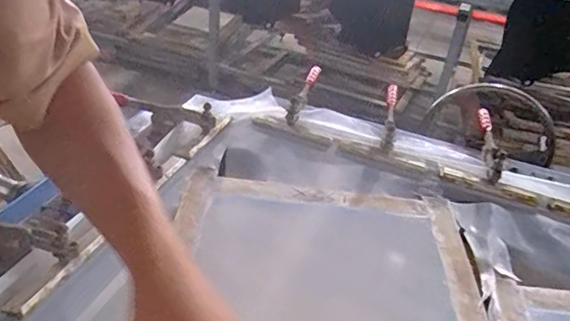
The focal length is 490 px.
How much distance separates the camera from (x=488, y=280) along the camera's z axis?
2.068ft

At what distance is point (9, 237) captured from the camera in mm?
562

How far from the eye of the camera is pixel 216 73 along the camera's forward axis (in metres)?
2.456

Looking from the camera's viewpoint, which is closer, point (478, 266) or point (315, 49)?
point (478, 266)

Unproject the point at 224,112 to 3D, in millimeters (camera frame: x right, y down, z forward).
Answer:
(-105, -84, 857)

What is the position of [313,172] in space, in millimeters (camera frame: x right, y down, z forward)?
(45, 18, 769)

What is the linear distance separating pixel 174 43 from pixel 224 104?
182.3 centimetres

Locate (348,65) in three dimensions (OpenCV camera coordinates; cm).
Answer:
(31.0, -46.0, 236.9)

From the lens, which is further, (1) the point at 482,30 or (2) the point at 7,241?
(1) the point at 482,30

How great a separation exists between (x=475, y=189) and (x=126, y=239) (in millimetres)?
597

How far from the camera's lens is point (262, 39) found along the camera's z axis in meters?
2.776

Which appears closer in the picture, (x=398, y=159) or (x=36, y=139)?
(x=36, y=139)

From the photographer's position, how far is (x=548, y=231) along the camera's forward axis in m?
0.731

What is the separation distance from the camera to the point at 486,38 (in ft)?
8.070

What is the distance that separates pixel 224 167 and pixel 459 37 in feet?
7.685

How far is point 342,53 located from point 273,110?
1.576 m

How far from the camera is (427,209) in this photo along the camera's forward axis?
0.731 meters

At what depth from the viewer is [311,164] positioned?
2.565 feet

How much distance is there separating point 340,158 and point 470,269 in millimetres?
276

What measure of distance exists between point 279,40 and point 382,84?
704 millimetres

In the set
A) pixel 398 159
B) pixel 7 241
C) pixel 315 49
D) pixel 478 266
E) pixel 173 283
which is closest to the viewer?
pixel 173 283

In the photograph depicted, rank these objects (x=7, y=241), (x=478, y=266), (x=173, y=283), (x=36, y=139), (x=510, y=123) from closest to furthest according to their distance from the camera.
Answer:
(x=173, y=283) < (x=36, y=139) < (x=7, y=241) < (x=478, y=266) < (x=510, y=123)

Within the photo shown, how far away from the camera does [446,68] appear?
2510 mm
